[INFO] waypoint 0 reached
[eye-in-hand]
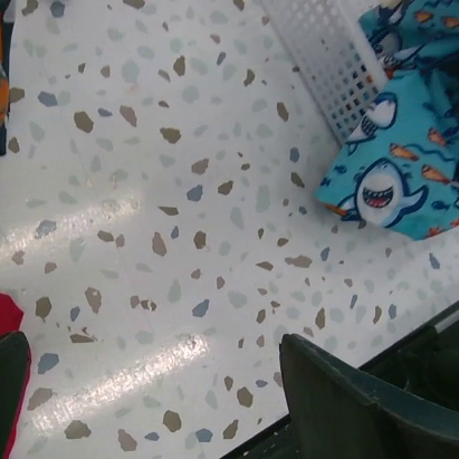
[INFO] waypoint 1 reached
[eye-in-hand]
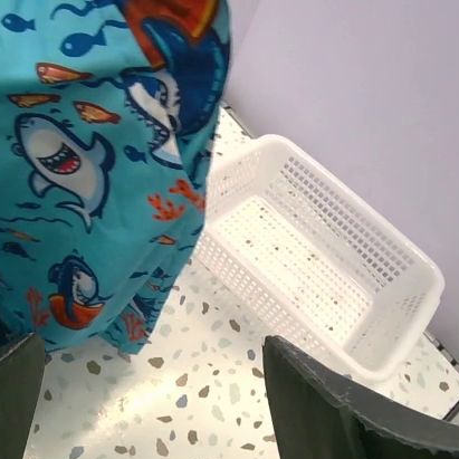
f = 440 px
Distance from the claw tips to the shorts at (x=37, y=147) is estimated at 0.127 meters.
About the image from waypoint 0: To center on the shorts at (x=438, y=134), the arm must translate right.
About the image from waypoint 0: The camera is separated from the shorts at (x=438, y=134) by 0.341 meters.
